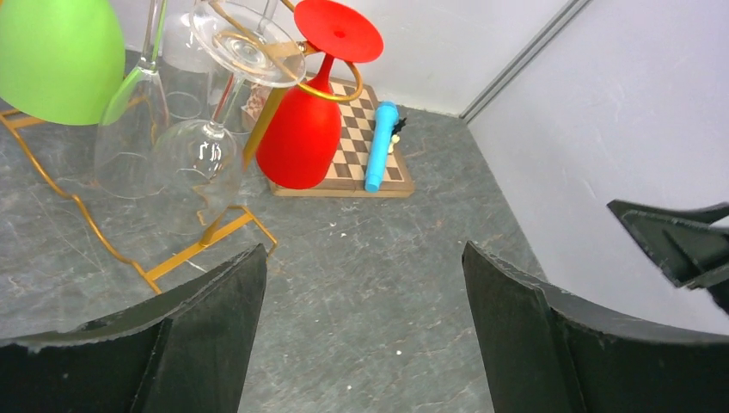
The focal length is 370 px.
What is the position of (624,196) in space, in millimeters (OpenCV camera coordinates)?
(528, -24, 768)

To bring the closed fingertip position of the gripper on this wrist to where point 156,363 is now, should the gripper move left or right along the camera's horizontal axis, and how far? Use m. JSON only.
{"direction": "left", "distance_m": 0.040}

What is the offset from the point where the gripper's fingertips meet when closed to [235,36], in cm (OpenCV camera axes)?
(-7.7, -11.8, 6.7)

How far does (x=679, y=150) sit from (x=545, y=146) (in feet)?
0.866

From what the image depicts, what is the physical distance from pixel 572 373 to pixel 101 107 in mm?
374

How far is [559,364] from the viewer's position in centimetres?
7.6

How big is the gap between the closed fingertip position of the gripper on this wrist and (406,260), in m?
0.522

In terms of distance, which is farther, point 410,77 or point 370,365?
point 410,77

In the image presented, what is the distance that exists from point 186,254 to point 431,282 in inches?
16.02

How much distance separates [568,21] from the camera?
845 mm

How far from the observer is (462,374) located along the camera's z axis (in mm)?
593

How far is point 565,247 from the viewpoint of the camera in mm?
865

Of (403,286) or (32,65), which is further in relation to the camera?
(403,286)

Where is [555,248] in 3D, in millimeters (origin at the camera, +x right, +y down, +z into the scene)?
(440, 95, 883)

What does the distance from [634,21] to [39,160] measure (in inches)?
40.76

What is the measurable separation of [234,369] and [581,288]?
915mm

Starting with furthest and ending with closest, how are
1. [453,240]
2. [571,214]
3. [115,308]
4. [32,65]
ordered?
[571,214] > [453,240] > [115,308] > [32,65]

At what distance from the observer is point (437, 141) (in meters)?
0.918

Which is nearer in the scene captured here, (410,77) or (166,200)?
(166,200)

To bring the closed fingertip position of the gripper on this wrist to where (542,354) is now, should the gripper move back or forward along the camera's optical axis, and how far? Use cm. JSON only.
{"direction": "back", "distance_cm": 6.6}

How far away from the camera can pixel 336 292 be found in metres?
0.557

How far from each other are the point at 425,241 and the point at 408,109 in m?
0.379

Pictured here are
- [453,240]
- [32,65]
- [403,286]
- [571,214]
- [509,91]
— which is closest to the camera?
[32,65]

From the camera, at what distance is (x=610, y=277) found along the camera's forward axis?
0.789m

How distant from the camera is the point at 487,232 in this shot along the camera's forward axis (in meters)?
0.825

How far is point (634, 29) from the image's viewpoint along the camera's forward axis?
750 millimetres

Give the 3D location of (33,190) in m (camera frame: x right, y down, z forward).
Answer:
(-0.392, -0.021, 0.428)
